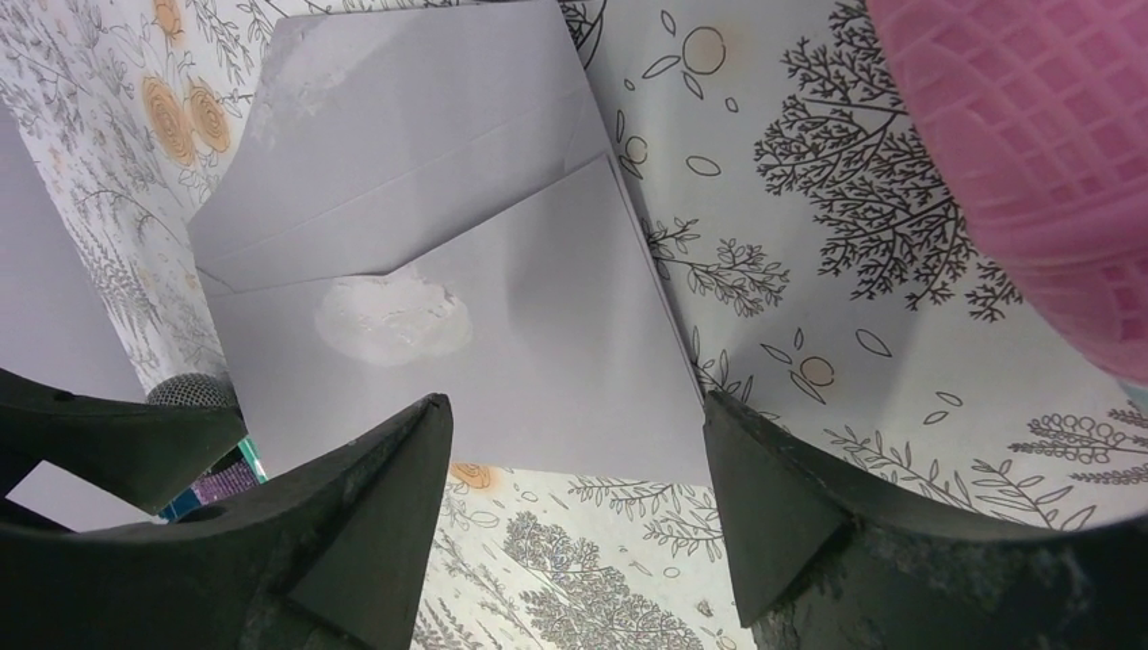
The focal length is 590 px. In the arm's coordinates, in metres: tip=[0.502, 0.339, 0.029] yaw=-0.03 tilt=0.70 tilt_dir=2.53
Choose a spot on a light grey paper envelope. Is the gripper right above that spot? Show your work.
Light grey paper envelope: pixel (520, 324)
Spot straight below the gripper: (620, 366)
Gap right in the picture ≈ -0.036 m
Gap up in the picture ≈ 0.003 m
Picture right, in the arm's axes = (cos(yaw), sin(yaw)) = (cos(-0.03), sin(-0.03)) = (1.000, -0.030)
Picture up, in the arm's axes = (-sin(yaw), cos(yaw)) = (0.030, 1.000)
Move = gap right · picture right + gap up · picture up = -0.036 · (1.000, -0.030) + 0.003 · (0.030, 1.000) = (-0.036, 0.004) m
New position = tip + move = (0.502, 0.339) + (-0.036, 0.004) = (0.466, 0.343) m
Distance to move = √((-0.036)² + 0.004²) = 0.036 m
Lined up (within 0.02 m)? 0.036 ≥ 0.02, so no
